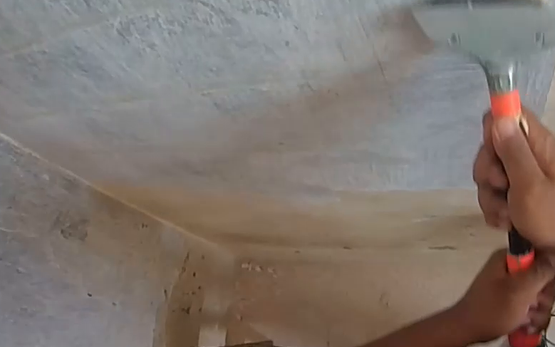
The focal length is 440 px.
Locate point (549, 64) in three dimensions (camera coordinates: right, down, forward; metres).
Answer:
(0.234, -0.091, 0.319)

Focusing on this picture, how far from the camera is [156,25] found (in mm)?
353

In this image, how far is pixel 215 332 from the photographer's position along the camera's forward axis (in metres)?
1.48

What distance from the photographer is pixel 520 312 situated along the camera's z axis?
0.31 metres

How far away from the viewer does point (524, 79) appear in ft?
1.14

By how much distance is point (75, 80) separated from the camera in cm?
48.4

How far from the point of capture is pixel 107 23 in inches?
14.12

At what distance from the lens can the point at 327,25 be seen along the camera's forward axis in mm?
323

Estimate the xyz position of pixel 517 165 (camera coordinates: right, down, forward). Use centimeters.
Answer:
(16.0, -0.2, 26.6)

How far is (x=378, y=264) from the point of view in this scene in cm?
139.8

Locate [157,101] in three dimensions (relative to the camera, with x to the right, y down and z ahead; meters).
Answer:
(-0.144, -0.080, 0.504)

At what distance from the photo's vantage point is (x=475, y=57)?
266mm
